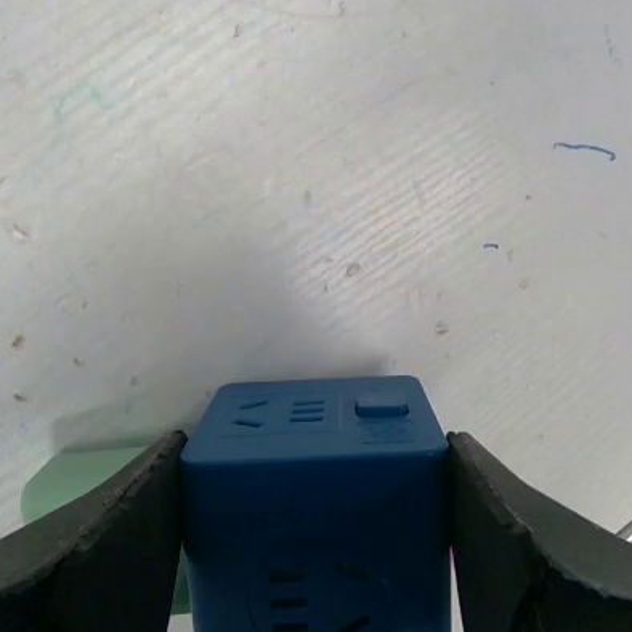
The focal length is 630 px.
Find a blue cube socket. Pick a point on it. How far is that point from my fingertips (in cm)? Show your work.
Where the fingertips would meet: pixel (322, 440), depth ≈ 14.8 cm
Blue cube socket: pixel (316, 477), depth ≈ 12.5 cm
Ahead = object depth - fingertip depth = 12.5 - 14.8 = -2.3 cm
Right of the fingertips ≈ 0.0 cm
Down from the fingertips ≈ 0.4 cm
Total distance = √(ahead² + right² + down²) = √((-2.3)² + 0.0² + 0.4²) = 2.3 cm
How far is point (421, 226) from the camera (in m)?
0.19
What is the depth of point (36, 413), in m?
0.17
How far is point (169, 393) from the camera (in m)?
0.18
